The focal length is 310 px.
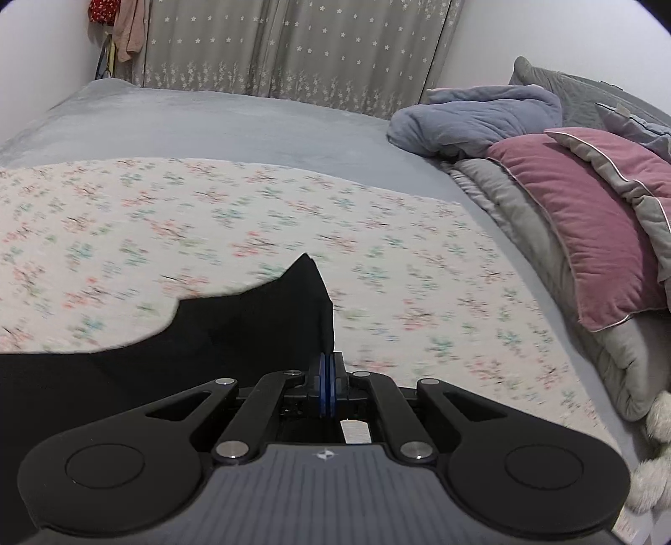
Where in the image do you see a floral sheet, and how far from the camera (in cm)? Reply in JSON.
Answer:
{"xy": [235, 218], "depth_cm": 37.6}

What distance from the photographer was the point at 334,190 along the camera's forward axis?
1.677 ft

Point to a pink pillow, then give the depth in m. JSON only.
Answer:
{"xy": [587, 235], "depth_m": 0.352}

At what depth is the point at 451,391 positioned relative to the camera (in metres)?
0.08

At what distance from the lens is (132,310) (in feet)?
0.80

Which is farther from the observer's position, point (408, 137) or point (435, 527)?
point (408, 137)

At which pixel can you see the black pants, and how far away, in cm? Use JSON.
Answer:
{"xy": [218, 331], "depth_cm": 24.2}

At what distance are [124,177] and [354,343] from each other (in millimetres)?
422

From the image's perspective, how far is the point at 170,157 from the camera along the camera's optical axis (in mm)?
478

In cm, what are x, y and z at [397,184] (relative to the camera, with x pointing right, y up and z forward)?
(15.0, 21.5, 61.6)

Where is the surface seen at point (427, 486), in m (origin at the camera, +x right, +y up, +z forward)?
(0.019, -0.037, 0.048)

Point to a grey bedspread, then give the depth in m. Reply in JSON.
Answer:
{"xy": [235, 122], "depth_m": 0.706}

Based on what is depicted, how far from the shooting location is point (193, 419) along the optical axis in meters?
0.07

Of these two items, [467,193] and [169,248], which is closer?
[169,248]

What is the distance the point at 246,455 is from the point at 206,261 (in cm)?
28.4

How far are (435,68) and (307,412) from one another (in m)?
2.36

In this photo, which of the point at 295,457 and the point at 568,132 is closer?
the point at 295,457

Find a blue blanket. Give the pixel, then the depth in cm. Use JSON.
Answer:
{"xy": [478, 122], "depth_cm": 72.5}

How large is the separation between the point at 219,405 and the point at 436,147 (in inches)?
35.11

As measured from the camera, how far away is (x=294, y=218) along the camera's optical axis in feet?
1.33

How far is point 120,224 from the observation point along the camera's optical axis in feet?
1.05

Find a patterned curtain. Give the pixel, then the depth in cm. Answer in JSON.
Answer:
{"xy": [294, 46], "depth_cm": 154.4}

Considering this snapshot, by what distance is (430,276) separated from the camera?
388mm
